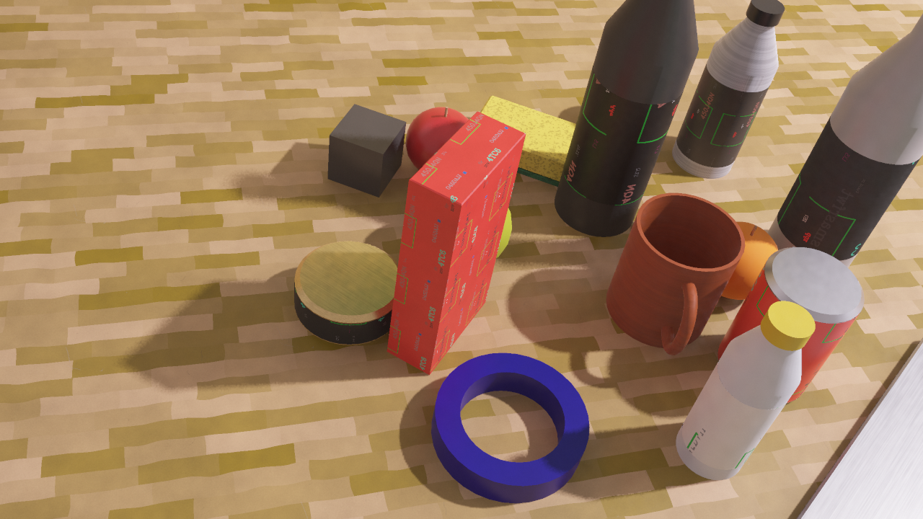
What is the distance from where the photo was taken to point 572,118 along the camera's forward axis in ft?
3.082

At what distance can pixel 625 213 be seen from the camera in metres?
0.807

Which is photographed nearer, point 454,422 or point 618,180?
point 454,422

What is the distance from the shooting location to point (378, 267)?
0.712 meters

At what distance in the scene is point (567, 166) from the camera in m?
0.805

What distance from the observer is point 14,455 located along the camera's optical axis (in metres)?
0.600

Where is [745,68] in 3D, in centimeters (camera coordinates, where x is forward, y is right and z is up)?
(81.1, 25.4, 17.1)

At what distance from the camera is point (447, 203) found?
1.861ft

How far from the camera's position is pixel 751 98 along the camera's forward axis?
2.731ft

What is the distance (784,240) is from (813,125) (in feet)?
0.827

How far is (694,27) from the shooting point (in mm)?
692

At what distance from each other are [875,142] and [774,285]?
148 mm

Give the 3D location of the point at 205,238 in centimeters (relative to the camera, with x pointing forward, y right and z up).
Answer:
(75.6, -21.4, 1.8)

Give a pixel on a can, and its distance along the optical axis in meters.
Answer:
(345, 292), 0.690 meters

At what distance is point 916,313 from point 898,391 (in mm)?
115

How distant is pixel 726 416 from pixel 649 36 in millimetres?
285

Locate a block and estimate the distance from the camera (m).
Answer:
[365, 150], 0.785 m

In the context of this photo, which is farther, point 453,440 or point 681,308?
point 681,308

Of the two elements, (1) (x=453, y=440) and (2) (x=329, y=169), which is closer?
(1) (x=453, y=440)
